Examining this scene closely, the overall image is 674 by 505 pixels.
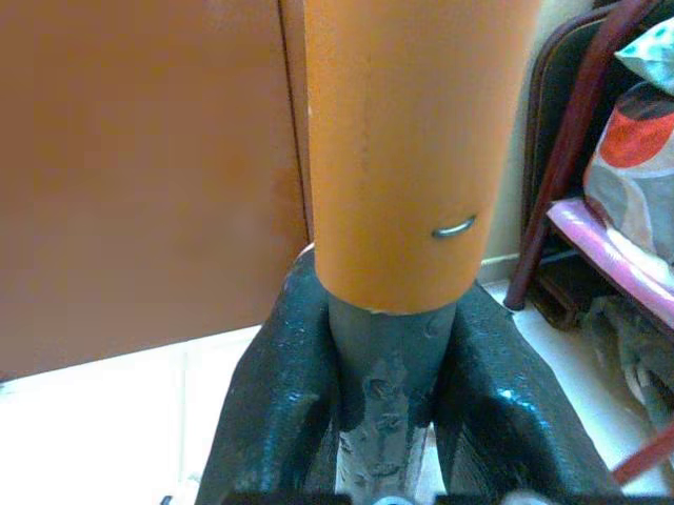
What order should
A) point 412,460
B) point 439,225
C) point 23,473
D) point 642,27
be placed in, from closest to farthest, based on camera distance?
point 439,225
point 412,460
point 642,27
point 23,473

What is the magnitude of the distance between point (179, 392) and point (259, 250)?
1.166ft

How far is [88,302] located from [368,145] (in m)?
0.992

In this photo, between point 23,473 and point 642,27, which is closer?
point 642,27

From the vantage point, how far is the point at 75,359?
3.180 ft

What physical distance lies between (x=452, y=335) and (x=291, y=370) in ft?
0.086

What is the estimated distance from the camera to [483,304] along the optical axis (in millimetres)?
72

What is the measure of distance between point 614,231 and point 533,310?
351 millimetres

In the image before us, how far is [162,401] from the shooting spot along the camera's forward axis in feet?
3.013

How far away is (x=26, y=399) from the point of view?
0.937 meters

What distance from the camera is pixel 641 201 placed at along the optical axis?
2.292 ft

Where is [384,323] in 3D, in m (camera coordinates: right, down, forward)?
(0.006, 0.010, 0.061)

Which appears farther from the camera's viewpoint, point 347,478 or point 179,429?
point 179,429

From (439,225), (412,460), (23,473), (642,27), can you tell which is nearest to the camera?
(439,225)

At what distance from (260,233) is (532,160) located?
0.586 meters

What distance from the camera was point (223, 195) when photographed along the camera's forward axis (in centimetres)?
83.2

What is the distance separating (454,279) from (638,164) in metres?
0.803

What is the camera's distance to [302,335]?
66 mm

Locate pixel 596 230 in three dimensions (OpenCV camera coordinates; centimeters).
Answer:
(46.4, -4.1, 78.1)

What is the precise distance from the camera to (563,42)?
75.0cm

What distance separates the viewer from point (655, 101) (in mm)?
664

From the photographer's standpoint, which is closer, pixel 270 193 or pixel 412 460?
pixel 412 460

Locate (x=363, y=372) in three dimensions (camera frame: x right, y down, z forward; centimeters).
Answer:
(0.3, 1.9, 6.8)
